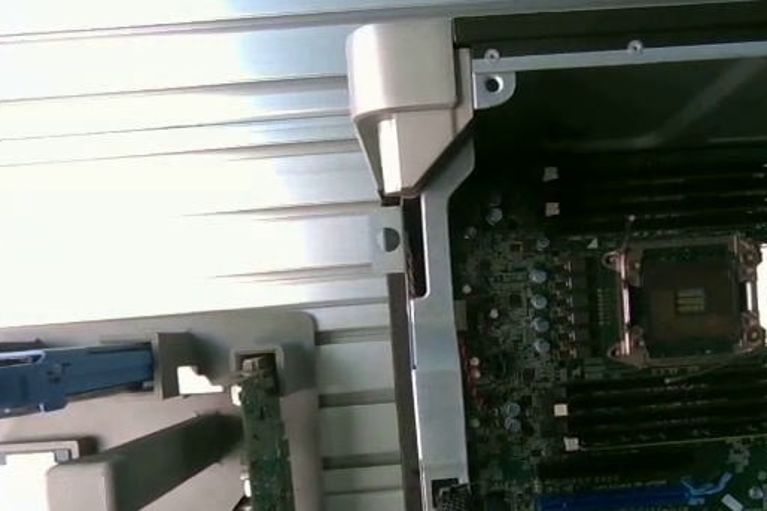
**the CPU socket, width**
I'd put it at 3.3 inches.

